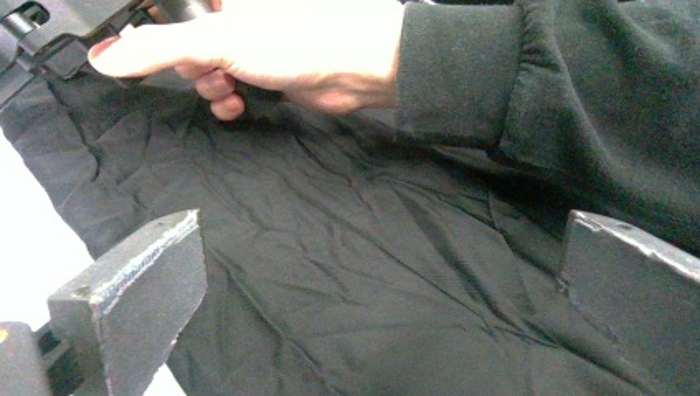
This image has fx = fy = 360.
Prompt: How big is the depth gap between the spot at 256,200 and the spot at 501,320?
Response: 3.5 cm

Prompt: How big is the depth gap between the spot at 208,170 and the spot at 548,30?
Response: 6.3 cm

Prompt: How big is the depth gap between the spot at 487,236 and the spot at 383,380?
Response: 6.2 cm

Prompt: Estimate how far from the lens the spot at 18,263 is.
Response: 15.3 cm

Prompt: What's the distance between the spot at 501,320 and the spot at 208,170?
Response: 17.4 cm

